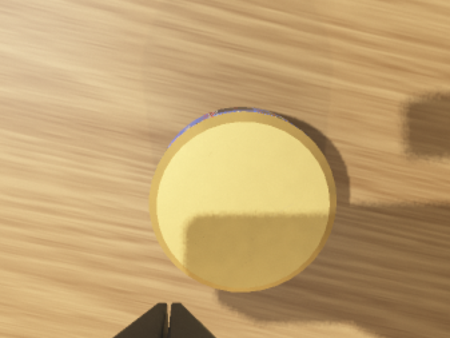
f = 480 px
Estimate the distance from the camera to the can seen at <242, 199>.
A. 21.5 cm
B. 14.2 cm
A
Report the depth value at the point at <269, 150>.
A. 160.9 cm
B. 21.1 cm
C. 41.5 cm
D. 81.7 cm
B
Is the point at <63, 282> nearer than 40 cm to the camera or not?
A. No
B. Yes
B
